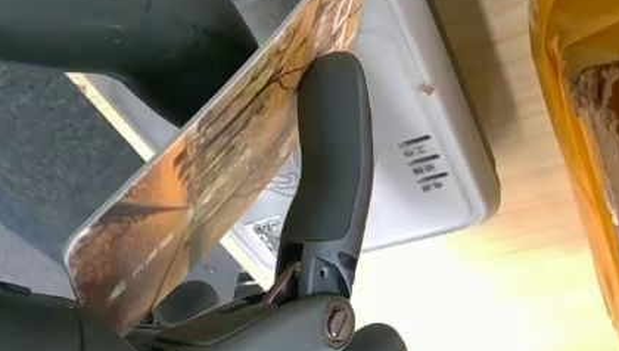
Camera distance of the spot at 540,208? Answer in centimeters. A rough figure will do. Approximately 24 cm.
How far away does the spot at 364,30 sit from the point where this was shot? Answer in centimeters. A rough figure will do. I'd estimate 15 cm.
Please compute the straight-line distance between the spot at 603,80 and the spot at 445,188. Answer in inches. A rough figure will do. Roughly 3 in.
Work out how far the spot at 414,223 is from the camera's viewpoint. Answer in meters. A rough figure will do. The depth is 0.20 m.
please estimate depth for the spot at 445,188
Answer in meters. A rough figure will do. Maybe 0.19 m.
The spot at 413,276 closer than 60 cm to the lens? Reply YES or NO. YES
